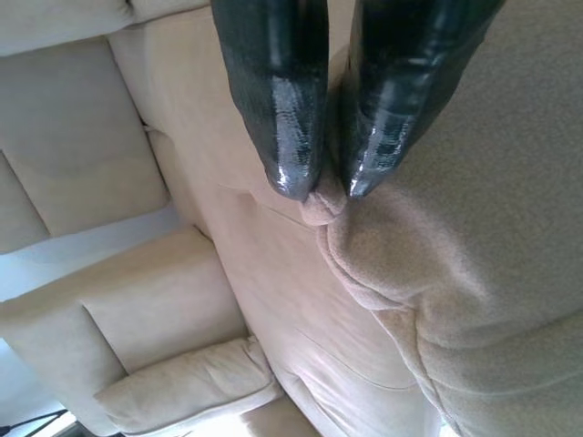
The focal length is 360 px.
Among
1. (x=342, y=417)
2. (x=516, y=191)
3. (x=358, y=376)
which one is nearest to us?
(x=516, y=191)

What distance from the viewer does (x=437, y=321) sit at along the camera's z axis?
0.129 m

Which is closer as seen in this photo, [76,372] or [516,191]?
[516,191]

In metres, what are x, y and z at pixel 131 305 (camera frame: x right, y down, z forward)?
(-0.426, 0.219, 0.965)

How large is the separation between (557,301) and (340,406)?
2.623 ft

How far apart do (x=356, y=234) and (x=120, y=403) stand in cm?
114.5

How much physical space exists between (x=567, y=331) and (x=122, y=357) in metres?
1.136

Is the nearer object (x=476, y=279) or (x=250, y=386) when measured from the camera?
(x=476, y=279)

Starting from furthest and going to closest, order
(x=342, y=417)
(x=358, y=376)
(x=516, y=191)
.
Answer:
(x=342, y=417) > (x=358, y=376) > (x=516, y=191)

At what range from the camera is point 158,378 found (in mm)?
1031

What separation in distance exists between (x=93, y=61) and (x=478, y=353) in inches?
44.56

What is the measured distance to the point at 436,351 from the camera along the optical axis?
13.7cm

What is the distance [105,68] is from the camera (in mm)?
983

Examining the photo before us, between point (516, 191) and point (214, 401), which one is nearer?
point (516, 191)

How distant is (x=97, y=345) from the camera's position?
100.1cm

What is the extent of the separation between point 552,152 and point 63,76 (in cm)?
114.9

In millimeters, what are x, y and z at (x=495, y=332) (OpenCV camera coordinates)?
(72, 39, 128)

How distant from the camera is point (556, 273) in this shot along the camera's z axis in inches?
4.55

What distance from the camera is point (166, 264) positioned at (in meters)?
0.966

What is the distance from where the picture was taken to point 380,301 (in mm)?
131

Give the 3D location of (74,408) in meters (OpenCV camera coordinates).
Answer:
(-0.636, 0.542, 1.057)

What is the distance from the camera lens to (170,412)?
1.035 metres

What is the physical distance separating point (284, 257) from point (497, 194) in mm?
545
